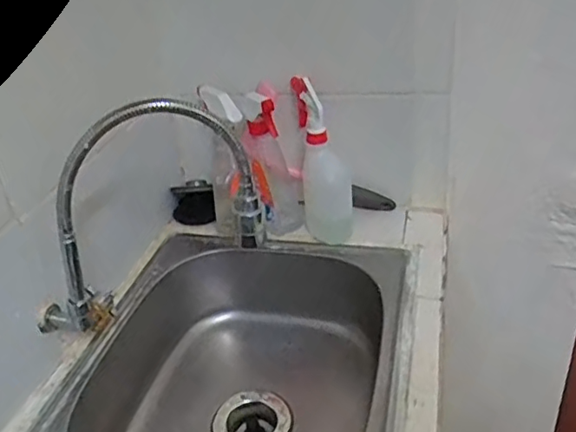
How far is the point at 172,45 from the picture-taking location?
0.968 m

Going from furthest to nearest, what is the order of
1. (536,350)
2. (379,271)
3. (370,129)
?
(536,350) → (370,129) → (379,271)

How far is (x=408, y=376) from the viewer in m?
0.664

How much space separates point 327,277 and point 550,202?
0.373 m

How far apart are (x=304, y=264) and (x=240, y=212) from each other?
0.242 meters

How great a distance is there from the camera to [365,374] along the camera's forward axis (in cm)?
91.8

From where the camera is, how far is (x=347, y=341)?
2.992 ft

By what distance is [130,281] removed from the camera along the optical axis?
2.858ft

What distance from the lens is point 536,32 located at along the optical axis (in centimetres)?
73.4

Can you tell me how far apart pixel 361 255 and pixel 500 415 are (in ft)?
1.989

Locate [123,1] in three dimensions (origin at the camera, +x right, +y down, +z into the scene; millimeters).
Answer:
(-272, -355, 968)

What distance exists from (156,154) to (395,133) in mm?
414

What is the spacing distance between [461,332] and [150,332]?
0.606 m

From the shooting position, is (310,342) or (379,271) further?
(310,342)

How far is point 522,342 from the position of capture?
110.0cm

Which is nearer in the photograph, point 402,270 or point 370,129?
point 402,270

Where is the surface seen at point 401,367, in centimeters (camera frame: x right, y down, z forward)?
(13.2, 17.7, 68.4)

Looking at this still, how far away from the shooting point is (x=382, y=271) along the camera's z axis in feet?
2.719

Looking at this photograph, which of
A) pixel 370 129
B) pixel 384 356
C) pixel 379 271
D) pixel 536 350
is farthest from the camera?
pixel 536 350

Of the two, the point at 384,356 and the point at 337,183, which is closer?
the point at 384,356

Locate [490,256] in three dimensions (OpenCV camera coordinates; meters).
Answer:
(0.347, 0.069, 1.002)

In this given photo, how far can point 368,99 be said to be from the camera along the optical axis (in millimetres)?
900

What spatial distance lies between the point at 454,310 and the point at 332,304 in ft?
1.056
